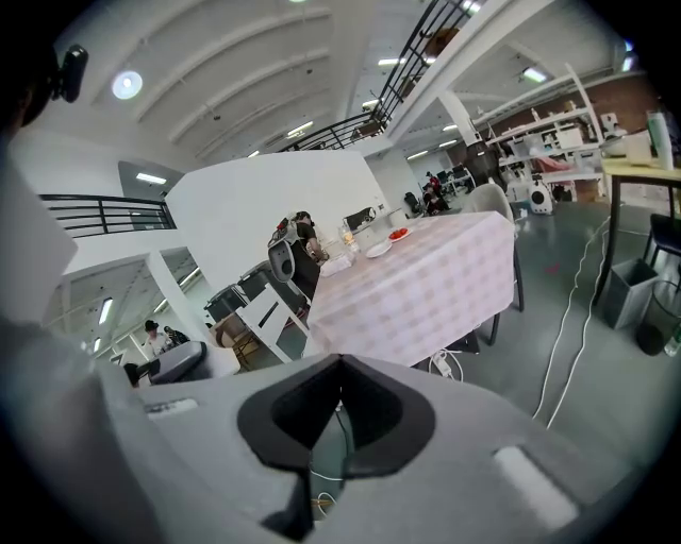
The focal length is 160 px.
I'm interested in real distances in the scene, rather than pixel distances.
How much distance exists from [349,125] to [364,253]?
5.229 m

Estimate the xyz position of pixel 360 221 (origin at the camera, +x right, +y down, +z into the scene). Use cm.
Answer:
(28.7, -81.6, 247.1)

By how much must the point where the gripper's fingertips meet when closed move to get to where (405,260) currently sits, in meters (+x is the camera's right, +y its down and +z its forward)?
(0.198, -0.089, 0.354)

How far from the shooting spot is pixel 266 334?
69.2 centimetres

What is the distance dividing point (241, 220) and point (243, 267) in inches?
34.30

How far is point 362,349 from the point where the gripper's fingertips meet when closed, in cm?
38.7

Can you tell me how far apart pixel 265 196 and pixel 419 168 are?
207.97 inches

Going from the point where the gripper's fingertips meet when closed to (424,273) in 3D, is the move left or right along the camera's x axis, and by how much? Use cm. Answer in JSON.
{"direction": "right", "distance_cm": 22.8}

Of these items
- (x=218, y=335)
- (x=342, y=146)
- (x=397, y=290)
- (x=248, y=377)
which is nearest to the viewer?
(x=248, y=377)

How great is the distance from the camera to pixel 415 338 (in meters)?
0.449

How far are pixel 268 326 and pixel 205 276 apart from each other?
3116 mm

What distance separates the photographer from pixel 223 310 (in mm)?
2266

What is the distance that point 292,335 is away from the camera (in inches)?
109.98

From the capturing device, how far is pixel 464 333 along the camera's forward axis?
1.502 feet

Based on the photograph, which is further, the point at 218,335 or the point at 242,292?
the point at 242,292

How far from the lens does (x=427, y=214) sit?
426.5 cm

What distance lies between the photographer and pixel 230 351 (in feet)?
0.543

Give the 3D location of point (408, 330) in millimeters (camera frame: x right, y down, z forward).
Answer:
(195, 173, 441)

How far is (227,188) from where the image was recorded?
244.8 cm

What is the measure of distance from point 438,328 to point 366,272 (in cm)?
30.2

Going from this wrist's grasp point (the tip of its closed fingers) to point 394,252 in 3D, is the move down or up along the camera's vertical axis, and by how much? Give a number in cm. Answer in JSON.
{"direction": "up", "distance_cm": 12.9}

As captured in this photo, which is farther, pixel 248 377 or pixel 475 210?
pixel 475 210

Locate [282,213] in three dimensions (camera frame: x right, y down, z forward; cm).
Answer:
(-105.9, -106.5, 266.1)

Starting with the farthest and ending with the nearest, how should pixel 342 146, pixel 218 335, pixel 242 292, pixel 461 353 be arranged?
pixel 342 146 > pixel 242 292 > pixel 218 335 > pixel 461 353

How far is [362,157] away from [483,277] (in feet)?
10.435

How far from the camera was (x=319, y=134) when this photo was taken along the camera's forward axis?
155.02 inches
